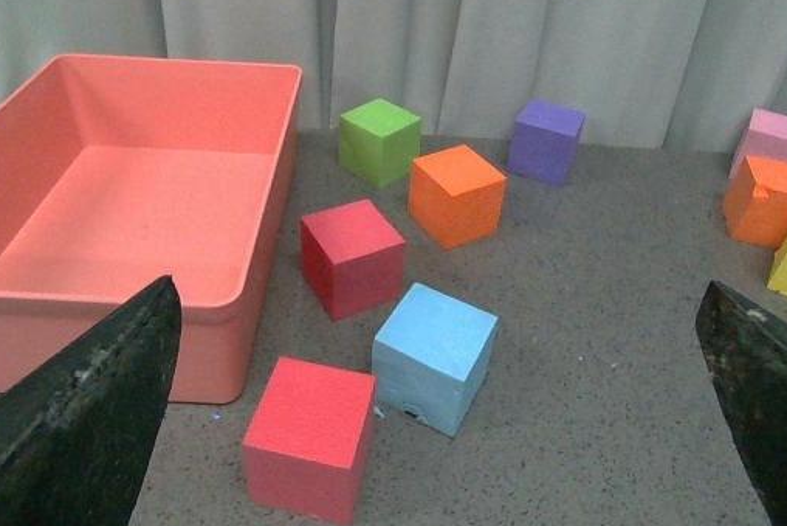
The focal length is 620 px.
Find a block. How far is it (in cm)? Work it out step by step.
Location: (307, 441)
Opposite edges: (290, 510), (325, 367)
Size in the image = √((325 − 290)² + (510 − 367)²) = 147 px
Actual size ≈ 8.0 cm
Distance from the camera = focal length × actual size ÷ size in the image = 620 × 8.0 ÷ 147 = 33.7 cm
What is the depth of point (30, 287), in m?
0.484
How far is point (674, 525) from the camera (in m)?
0.353
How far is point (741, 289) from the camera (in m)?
0.529
